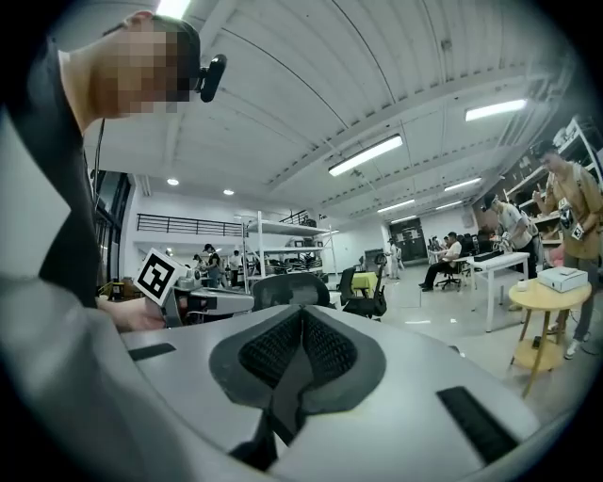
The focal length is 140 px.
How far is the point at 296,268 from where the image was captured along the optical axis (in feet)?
8.59

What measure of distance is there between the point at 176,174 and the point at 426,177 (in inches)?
222.52

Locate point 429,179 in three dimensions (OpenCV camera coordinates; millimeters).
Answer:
(3618, -1609, 3131)

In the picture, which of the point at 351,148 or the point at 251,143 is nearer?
the point at 251,143

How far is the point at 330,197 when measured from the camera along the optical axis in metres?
4.10

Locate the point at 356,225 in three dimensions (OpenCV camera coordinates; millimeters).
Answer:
(2094, -390, 5332)

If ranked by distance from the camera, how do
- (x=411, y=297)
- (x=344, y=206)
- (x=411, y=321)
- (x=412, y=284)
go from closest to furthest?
1. (x=411, y=321)
2. (x=411, y=297)
3. (x=412, y=284)
4. (x=344, y=206)

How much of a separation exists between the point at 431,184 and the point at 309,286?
517.8 centimetres

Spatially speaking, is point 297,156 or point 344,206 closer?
point 297,156

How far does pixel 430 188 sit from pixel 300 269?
4905mm

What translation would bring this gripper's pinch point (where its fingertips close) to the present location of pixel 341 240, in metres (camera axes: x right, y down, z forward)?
(1.584, 0.151, 5.561)

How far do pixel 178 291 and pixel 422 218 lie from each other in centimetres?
629.4

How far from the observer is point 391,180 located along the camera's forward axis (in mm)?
3076

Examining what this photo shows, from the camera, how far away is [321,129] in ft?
5.77

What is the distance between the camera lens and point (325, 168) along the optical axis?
273.5 cm

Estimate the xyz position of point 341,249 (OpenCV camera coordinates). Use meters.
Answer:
(1.571, 0.585, 5.633)

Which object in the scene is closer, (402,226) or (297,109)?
(297,109)

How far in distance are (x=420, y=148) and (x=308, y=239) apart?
3031 millimetres

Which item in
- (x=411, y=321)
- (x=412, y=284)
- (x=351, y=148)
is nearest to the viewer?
(x=411, y=321)

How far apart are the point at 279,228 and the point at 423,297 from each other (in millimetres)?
3390

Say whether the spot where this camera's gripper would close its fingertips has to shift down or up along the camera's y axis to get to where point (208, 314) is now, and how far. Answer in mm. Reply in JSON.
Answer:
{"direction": "down", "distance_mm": 70}

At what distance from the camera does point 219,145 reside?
68.56 inches

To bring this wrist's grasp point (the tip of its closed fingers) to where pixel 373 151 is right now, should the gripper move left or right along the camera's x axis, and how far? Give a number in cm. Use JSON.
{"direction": "right", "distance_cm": 101.9}

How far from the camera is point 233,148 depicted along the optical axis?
1873 mm

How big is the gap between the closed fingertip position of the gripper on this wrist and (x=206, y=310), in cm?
16.7

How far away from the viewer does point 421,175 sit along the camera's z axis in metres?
2.97

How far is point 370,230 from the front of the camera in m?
4.95
